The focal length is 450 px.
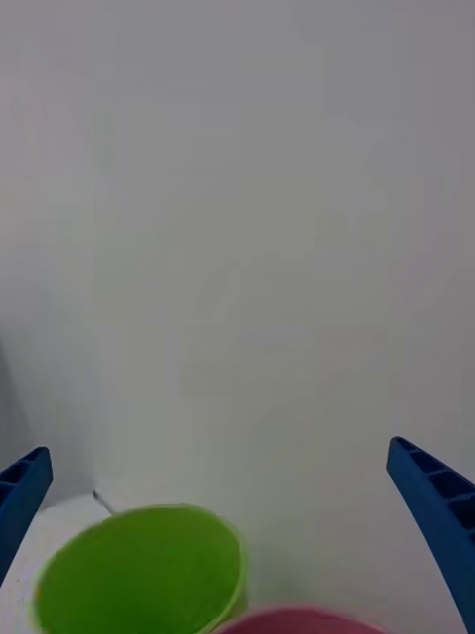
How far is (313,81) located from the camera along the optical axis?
0.317 m

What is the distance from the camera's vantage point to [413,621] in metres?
0.349

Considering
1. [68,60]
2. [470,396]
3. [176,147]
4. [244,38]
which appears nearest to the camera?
[470,396]

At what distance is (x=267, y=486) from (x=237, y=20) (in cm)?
41.2

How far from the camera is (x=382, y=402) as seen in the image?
12.77 inches

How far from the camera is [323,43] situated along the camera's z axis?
305mm

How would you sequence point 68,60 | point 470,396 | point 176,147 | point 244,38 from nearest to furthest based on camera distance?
point 470,396
point 244,38
point 176,147
point 68,60

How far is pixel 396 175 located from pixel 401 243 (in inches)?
1.68

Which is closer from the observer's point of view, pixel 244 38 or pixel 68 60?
pixel 244 38

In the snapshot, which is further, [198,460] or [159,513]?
[198,460]

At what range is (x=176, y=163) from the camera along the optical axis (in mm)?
462

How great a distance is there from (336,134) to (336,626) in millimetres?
326

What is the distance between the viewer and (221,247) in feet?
1.410

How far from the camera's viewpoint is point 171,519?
0.417 meters

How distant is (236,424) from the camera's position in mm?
464

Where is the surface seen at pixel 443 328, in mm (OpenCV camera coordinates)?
(126, 7, 282)

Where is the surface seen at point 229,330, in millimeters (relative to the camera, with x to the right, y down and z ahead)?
(-8, 14, 444)

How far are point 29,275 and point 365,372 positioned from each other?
2.358 ft

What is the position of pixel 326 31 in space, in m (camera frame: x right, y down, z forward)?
(0.058, -0.188, 0.302)

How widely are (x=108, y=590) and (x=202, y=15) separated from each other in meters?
0.517

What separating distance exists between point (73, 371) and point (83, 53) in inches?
18.66

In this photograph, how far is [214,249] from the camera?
0.440 meters
